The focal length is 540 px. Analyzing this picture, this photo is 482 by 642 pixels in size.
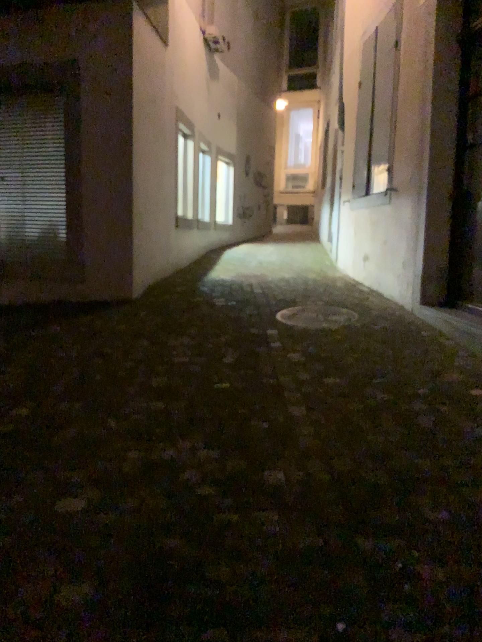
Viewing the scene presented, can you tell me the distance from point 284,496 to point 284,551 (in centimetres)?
30

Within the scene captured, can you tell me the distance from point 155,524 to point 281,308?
314 centimetres

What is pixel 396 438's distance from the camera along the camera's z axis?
2445 millimetres

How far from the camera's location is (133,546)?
173 cm

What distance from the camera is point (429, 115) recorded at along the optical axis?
4.41m

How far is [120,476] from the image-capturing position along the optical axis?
2.13 metres

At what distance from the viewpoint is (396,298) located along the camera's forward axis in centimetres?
497

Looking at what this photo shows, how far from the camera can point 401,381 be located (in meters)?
3.12

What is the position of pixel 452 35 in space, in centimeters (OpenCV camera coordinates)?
(165, -218, 420)

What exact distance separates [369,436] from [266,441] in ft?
1.56

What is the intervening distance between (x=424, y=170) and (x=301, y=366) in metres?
2.20

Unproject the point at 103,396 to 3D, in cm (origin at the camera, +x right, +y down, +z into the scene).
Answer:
(-75, 45, 295)

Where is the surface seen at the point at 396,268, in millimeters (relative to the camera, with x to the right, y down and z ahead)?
(1447, -422, 4973)

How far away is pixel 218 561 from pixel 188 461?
63 cm

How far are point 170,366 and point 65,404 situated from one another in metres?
0.76

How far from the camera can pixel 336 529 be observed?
72.2 inches

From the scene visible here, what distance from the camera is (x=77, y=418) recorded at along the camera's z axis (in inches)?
105

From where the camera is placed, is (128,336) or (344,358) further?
(128,336)

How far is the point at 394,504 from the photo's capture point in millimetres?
1962
